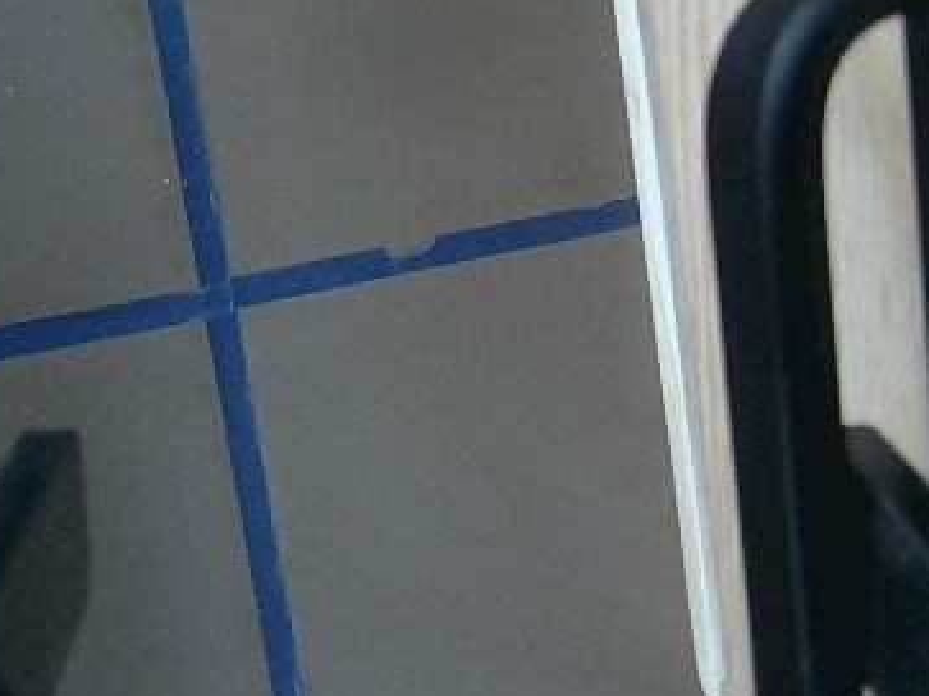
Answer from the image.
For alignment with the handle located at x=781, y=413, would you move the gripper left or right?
Right

